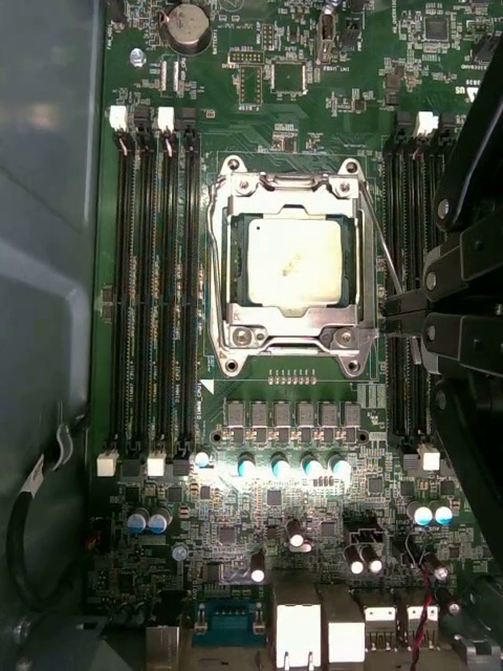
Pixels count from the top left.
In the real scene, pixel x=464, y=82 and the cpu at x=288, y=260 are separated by 13cm, point to point.
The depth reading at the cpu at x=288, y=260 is 19cm.
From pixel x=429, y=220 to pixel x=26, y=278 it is 17cm.
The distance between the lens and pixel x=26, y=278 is 14cm.
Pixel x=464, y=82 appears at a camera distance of 21cm.
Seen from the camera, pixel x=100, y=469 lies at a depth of 17cm.
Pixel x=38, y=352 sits 15cm from the camera.
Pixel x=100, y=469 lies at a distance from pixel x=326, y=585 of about 11cm.
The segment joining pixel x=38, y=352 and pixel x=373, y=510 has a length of 16cm.
